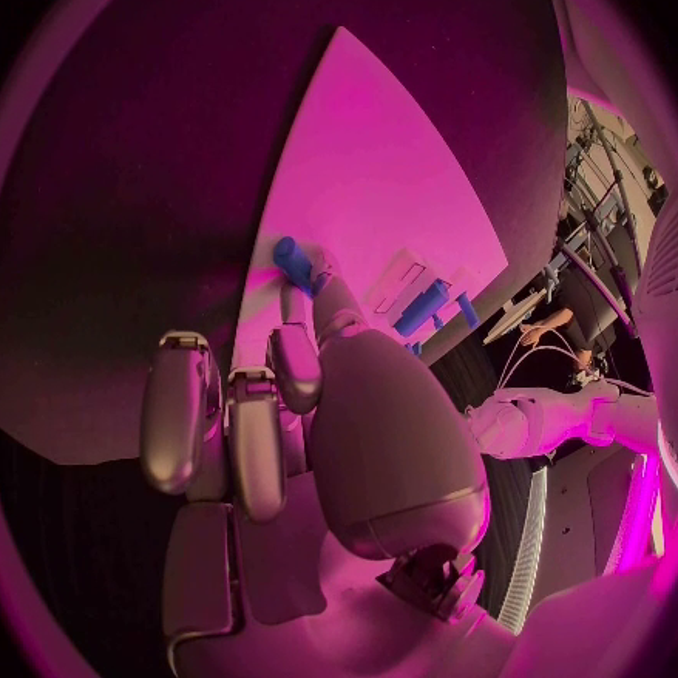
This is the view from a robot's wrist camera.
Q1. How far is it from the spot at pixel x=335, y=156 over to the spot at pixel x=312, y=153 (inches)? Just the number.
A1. 0.4

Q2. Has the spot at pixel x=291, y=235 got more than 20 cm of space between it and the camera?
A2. no

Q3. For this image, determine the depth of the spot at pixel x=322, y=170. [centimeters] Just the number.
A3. 8.4

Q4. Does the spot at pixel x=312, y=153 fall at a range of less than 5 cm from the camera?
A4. no

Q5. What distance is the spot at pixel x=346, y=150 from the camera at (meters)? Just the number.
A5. 0.081

